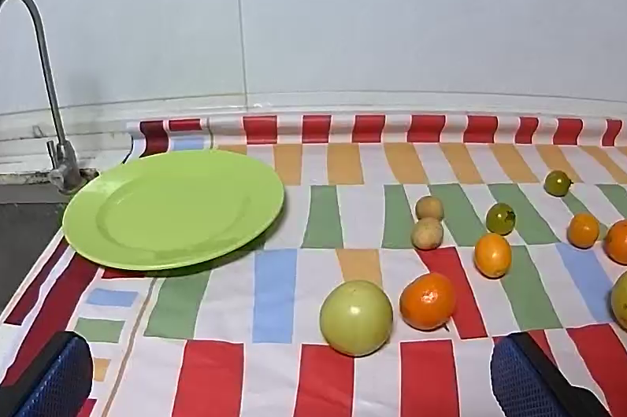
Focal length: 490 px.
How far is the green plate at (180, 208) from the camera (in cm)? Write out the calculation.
True size ~ 21.8 cm
Edge pixels: (63, 228), (283, 191)
Size in pixels = sqrt((283 - 63)**2 + (228 - 191)**2) = 223 px
Depth = focal length * true size / size in pixels = 490 * 21.8 / 223 = 47.9 cm
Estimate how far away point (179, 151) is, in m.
0.62
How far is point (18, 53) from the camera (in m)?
0.58
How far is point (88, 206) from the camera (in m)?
0.47
